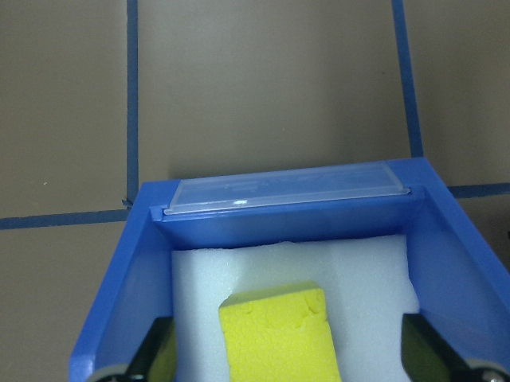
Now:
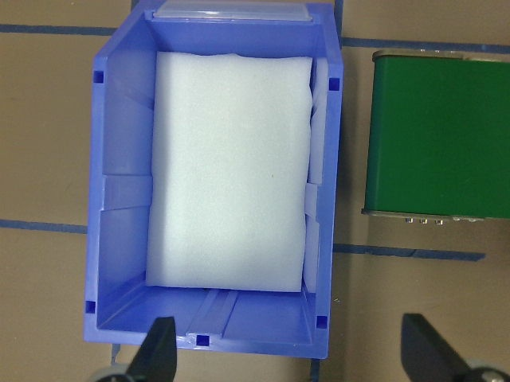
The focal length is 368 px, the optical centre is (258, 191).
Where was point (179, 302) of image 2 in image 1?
out of view
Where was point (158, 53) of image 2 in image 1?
[174, 253]
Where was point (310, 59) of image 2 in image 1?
[403, 236]
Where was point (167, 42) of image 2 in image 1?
[185, 240]
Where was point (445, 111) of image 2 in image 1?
out of view
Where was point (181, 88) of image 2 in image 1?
[211, 304]
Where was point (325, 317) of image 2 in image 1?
out of view
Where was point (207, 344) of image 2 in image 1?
out of view
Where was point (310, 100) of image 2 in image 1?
[415, 300]
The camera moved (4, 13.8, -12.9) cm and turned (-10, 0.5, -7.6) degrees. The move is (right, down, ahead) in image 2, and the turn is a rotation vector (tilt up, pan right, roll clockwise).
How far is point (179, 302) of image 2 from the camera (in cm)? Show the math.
Match in image 1: out of view, so can't triangulate
Depth ≈ 36.2 cm
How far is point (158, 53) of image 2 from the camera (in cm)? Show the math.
Match in image 1: (174, 253)
Lens distortion: small
With the camera's turn undone = (174, 253) rotated by (10, -0.5, 7.6) degrees = (168, 177)
Disparity in y = 177 - 53 = 124 px
Pixels from centre = 177 - 191 = -14 px
Depth = (focal length · move down - pixels from centre · move ahead) / disparity = (368 · 13.8 - (-14) · (-12.9)) / 124 = (5078.4 - 180.6) / 124 = 4897.8 / 124 = 39.5 cm
